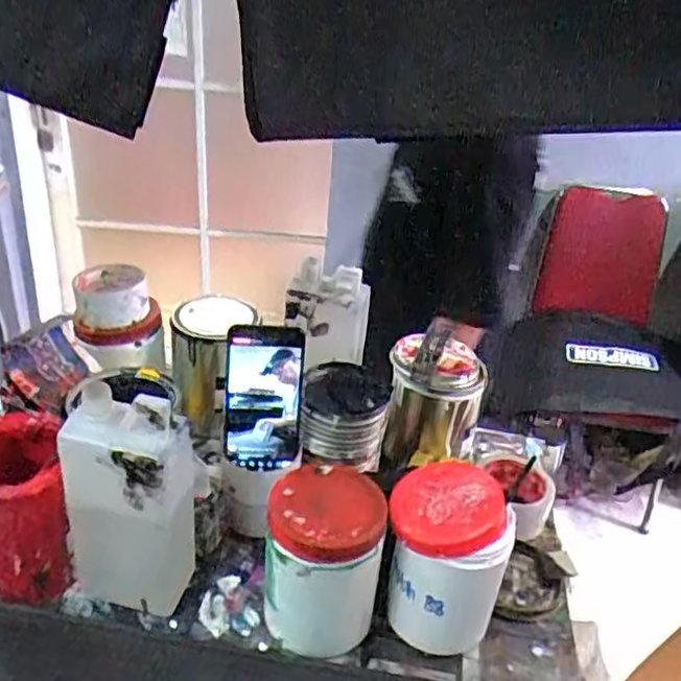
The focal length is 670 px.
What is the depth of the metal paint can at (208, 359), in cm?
85.1
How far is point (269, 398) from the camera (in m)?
0.68
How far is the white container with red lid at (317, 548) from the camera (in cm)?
60.0
